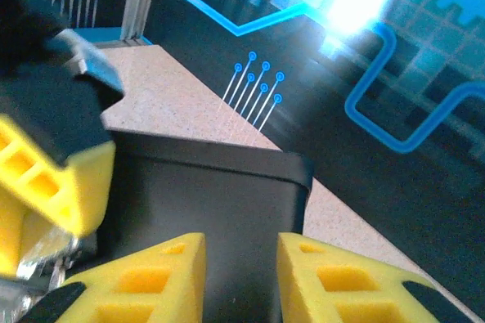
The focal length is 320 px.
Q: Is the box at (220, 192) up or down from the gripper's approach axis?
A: Down.
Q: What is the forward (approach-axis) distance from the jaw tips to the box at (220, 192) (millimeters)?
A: 61mm.
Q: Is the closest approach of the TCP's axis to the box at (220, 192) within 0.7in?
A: No.
